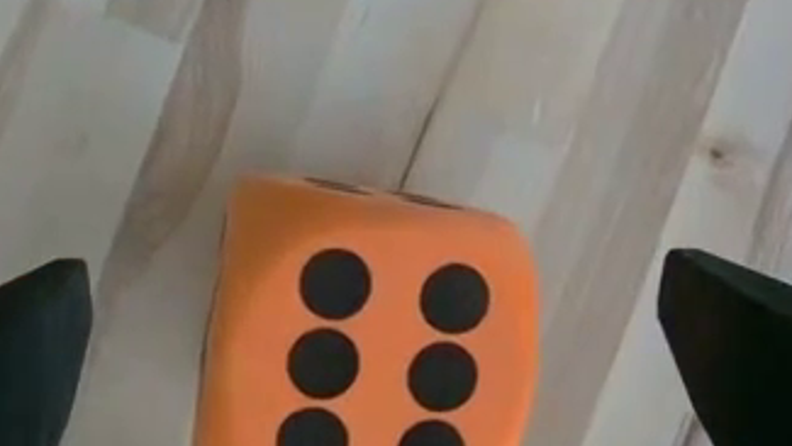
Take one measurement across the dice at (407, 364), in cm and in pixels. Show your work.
Real span ≈ 8.2 cm
Edges: (207, 332), (535, 385)
Span in the image = √((535 − 207)² + (385 − 332)²) = 332 px
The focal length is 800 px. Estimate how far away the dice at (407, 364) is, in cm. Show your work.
Depth = focal length × real span ÷ span in the image = 800 × 8.2 ÷ 332 = 19.8 cm
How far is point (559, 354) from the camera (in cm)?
27.9
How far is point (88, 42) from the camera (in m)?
0.256
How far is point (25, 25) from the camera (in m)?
0.253
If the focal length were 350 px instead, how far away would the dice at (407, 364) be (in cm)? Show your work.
Depth = focal length × real span ÷ span in the image = 350 × 8.2 ÷ 332 = 8.6 cm
